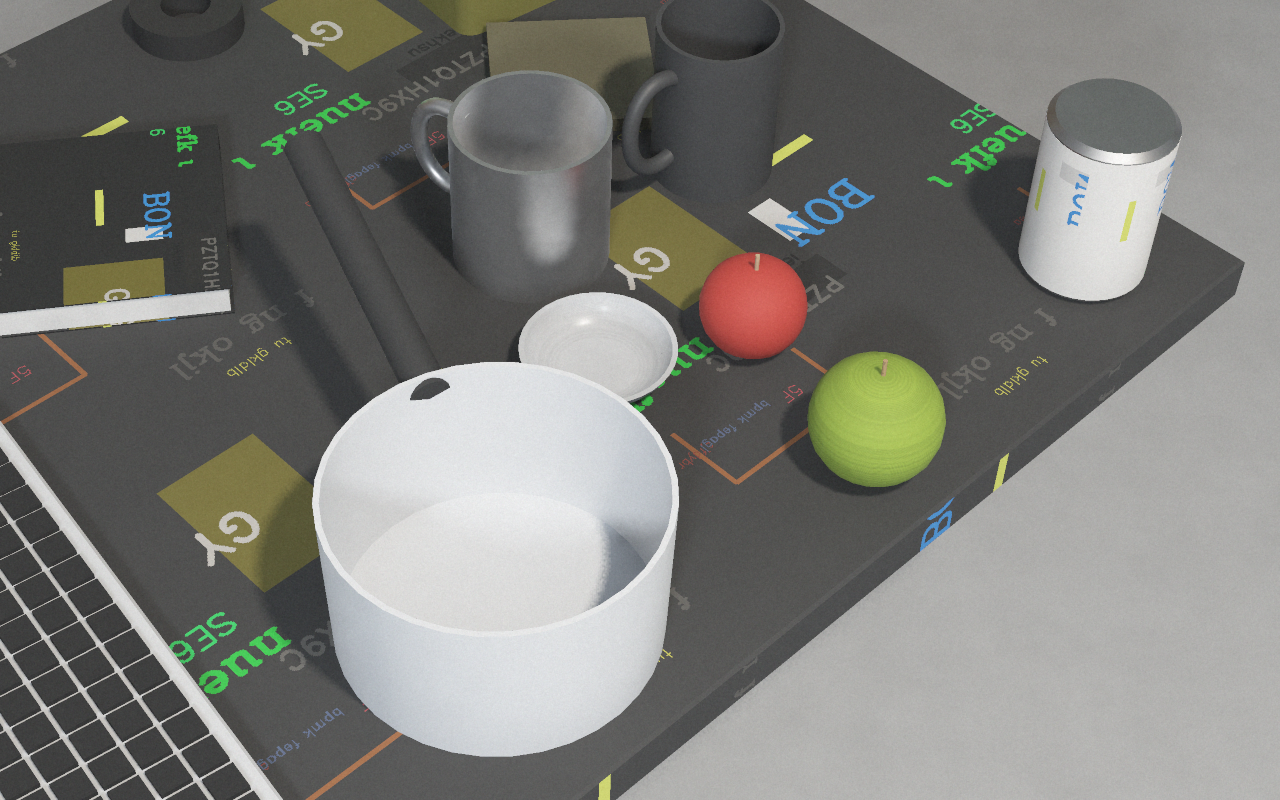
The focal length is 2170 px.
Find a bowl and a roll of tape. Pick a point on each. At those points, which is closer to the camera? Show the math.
Bowl: pixel (603, 342), depth ~ 120.8 cm
Roll of tape: pixel (186, 32), depth ~ 136.8 cm
Compare the depths: 120.8 < 136.8
Answer: bowl
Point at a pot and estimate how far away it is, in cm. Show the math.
Position in the image: (485, 529)
Edges: (327, 449), (650, 424)
Span in the image = sqrt((650 - 327)**2 + (449 - 424)**2) = 324 px
Physical span ~ 15.4 cm
Distance from the camera = focal length * physical span / span in the image = 2170 * 15.4 / 324 = 103.1 cm
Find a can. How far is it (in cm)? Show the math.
Position in the image: (1098, 189)
Edges: (1070, 299), (1124, 80)
Span in the image = sqrt((1124 - 1070)**2 + (299 - 80)**2) = 226 px
Physical span ~ 12.7 cm
Distance from the camera = focal length * physical span / span in the image = 2170 * 12.7 / 226 = 121.9 cm
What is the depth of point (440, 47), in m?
1.396
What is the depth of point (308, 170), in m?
1.125
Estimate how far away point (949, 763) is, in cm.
177.3
